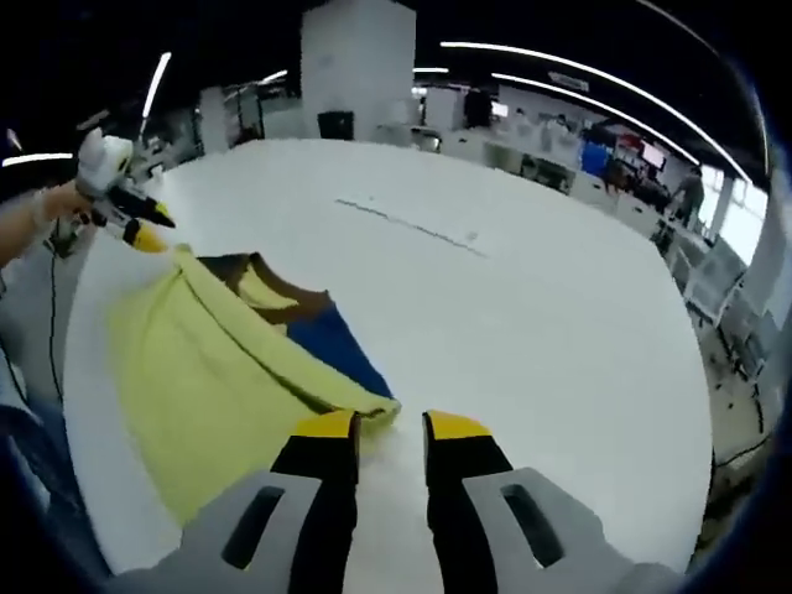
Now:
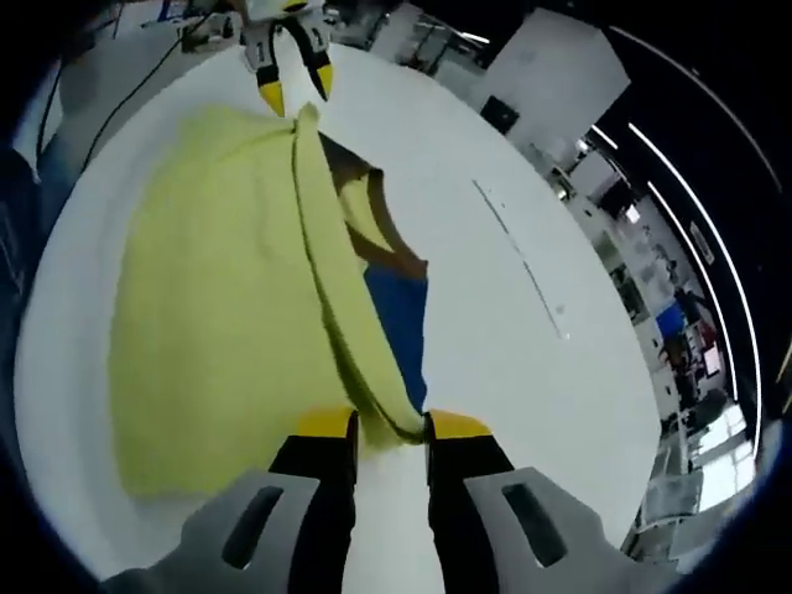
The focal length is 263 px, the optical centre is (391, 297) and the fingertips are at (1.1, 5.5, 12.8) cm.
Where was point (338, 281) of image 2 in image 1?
[271, 351]
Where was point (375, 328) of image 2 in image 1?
[315, 363]
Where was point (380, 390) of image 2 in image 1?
[345, 402]
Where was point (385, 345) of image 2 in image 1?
[329, 370]
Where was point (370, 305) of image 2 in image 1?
[304, 351]
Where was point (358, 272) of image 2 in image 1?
[282, 336]
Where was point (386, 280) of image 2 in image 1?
[305, 326]
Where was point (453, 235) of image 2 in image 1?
[340, 255]
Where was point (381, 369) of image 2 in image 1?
[338, 389]
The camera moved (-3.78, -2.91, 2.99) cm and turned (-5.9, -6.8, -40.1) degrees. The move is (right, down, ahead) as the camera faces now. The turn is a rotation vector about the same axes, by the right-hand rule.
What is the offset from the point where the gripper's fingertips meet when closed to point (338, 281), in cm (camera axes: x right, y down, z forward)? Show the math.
In image 1: (271, 351)
Lens distortion: too large to triangulate
Estimated depth ≈ 17.2 cm
Right of the camera = (x - centre x) × depth / focal length = (338 - 391) × 17.2 / 263 = -3.5 cm
Down from the camera = (y - centre y) × depth / focal length = (281 - 297) × 17.2 / 263 = -1.0 cm
From the fingertips = (right, down, depth) - fingertips = (-3.5, -1.0, 17.2) - (1.1, 5.5, 12.8) = (-4.6, -6.5, 4.4) cm
Between the fingers? no
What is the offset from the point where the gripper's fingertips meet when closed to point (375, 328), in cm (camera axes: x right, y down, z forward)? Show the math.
In image 1: (315, 363)
Lens distortion: too large to triangulate
Estimated depth ≈ 16.3 cm
Right of the camera = (x - centre x) × depth / focal length = (375 - 391) × 16.3 / 263 = -1.0 cm
Down from the camera = (y - centre y) × depth / focal length = (328 - 297) × 16.3 / 263 = 1.9 cm
From the fingertips = (right, down, depth) - fingertips = (-1.0, 1.9, 16.3) - (1.1, 5.5, 12.8) = (-2.1, -3.6, 3.5) cm
Between the fingers? no
